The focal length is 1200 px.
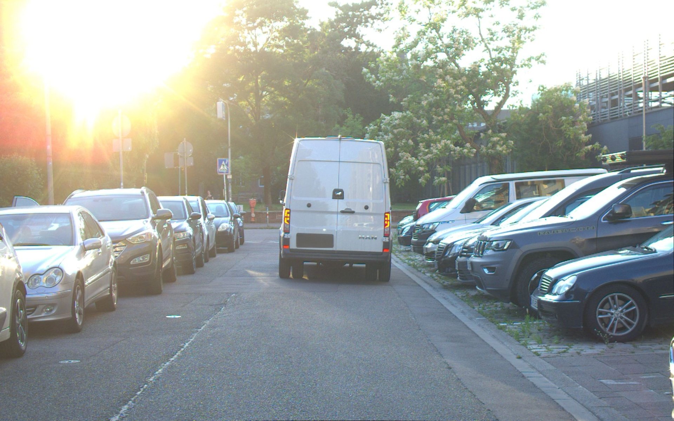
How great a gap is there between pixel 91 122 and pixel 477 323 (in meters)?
27.0

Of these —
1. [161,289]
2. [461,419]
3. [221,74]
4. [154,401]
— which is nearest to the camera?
[461,419]

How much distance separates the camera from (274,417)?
8131 millimetres

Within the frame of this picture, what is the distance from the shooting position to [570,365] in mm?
11276

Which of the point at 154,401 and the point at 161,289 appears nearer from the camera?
the point at 154,401

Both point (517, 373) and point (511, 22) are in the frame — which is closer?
point (517, 373)

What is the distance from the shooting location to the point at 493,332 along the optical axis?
1446 cm

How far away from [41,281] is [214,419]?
537 centimetres

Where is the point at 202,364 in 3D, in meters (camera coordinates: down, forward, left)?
(1.39, 10.63, 1.17)

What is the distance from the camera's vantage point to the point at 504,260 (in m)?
15.1

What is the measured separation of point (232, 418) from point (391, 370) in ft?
9.23

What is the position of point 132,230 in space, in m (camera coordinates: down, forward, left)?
(0.37, 18.44, 3.10)

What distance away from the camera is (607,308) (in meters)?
12.4

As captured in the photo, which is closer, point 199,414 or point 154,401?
point 199,414

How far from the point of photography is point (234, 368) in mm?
10461

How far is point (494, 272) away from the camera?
15225mm

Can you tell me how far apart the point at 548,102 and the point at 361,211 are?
42444mm

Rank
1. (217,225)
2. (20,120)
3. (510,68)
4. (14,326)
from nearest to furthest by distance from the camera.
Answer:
(14,326) < (217,225) < (20,120) < (510,68)

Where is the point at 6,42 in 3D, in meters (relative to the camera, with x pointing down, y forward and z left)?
(-5.43, 40.14, 10.96)

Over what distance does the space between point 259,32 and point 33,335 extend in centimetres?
6832

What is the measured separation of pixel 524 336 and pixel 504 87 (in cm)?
4798

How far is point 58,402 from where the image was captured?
8.57 metres

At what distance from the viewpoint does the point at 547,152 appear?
232 ft
